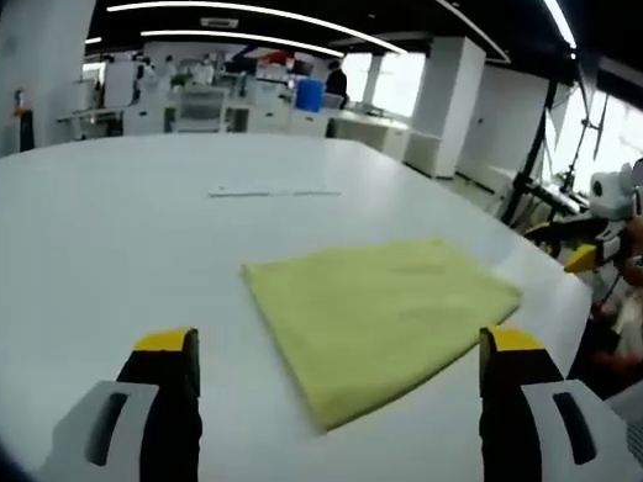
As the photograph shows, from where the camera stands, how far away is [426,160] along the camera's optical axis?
399.4 cm

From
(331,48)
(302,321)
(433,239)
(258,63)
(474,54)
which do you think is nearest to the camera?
(302,321)

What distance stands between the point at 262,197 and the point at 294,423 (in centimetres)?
41.2

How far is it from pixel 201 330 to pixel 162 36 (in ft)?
24.471

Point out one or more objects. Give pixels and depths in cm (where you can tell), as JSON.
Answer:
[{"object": "white table", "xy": [80, 239]}, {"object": "yellow-green cloth", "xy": [383, 319], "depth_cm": 28.7}, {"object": "blue bin", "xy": [307, 94], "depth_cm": 242.0}]

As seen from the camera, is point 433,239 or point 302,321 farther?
point 433,239

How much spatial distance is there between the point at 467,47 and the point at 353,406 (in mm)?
5006

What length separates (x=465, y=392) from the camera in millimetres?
206

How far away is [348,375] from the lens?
0.219m

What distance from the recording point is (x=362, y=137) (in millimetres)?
3115

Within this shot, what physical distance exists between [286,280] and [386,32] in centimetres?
609.4

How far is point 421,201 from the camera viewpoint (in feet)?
2.146

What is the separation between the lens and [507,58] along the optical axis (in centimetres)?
289.8

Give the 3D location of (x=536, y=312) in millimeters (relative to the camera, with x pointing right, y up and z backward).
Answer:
(354, -130, -317)

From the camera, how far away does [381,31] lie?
421.1 centimetres

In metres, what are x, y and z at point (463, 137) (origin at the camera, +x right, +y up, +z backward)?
(2.603, 1.880, -4.040)

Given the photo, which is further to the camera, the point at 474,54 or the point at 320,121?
the point at 474,54

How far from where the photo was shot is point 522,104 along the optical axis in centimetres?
320.1
